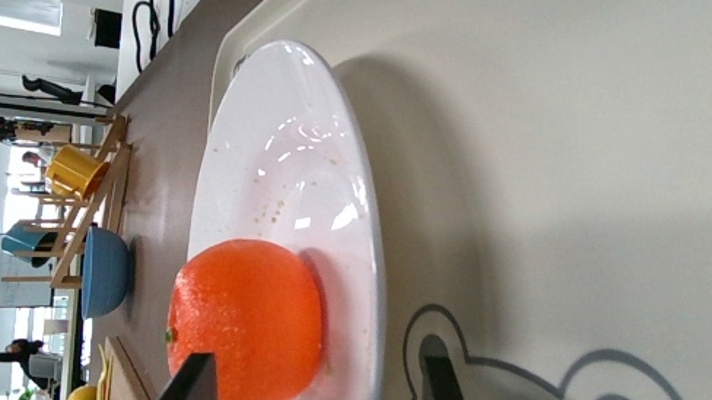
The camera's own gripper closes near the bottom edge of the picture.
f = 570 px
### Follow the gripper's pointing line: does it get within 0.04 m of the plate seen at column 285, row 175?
No

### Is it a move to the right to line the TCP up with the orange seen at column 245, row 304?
No

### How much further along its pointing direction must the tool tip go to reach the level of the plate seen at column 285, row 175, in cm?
11.5 cm

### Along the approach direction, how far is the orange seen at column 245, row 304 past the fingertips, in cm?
5.0 cm

